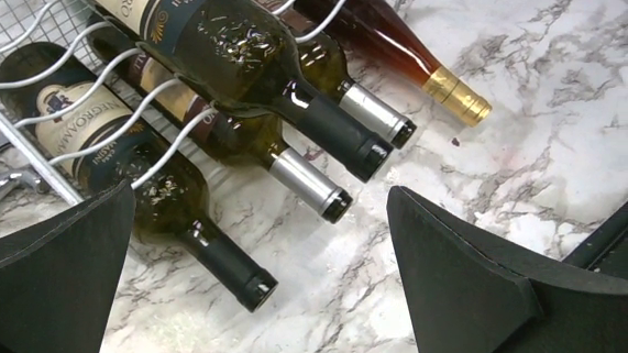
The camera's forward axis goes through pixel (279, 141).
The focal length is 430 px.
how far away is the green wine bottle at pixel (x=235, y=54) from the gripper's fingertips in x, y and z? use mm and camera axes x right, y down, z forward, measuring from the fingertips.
(-20, -72, 116)
